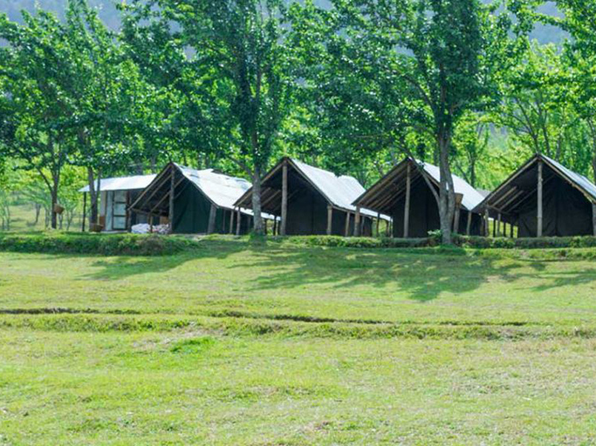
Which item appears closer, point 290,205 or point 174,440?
point 174,440

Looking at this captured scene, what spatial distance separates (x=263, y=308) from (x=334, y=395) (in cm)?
777

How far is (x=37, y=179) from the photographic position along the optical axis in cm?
6368

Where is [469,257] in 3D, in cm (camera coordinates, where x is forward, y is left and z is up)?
(3199, -665, -134)

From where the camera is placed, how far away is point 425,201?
4565 cm

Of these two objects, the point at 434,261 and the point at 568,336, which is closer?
the point at 568,336

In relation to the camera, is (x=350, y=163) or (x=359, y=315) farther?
(x=350, y=163)

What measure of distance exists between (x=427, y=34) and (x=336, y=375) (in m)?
24.7

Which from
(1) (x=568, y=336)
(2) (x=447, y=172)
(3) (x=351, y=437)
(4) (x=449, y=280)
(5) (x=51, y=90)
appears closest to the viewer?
(3) (x=351, y=437)

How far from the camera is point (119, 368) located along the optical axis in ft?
48.1

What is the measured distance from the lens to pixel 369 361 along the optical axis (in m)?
14.6

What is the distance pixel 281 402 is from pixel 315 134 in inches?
1104

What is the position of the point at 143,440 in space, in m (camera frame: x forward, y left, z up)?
(10.18, 1.91, -2.69)

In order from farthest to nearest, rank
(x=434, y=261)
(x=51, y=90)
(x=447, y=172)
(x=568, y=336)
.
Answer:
(x=51, y=90), (x=447, y=172), (x=434, y=261), (x=568, y=336)

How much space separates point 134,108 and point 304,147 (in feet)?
37.8

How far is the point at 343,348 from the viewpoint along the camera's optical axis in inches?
623

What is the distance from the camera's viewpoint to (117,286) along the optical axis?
24.2 m

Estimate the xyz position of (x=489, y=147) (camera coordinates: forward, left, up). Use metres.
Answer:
(79.39, -18.45, 7.29)

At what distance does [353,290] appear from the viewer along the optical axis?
23.9 metres

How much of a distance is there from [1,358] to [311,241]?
22.4 m

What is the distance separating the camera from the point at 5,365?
580 inches

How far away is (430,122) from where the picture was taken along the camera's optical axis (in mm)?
37403

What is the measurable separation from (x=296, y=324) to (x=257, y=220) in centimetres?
2404
